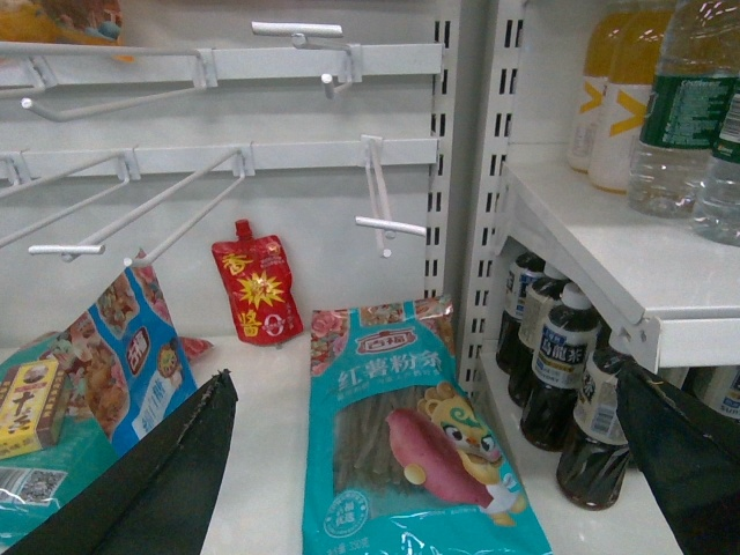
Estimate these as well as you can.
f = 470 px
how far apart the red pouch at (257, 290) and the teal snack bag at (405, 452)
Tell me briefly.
Around 31 centimeters, point to point.
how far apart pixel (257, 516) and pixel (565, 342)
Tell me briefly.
Around 35 centimeters, point to point.
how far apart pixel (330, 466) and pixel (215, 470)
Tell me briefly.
Around 39 centimeters, point to point.
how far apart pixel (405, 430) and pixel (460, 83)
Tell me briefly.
Around 40 centimeters, point to point.
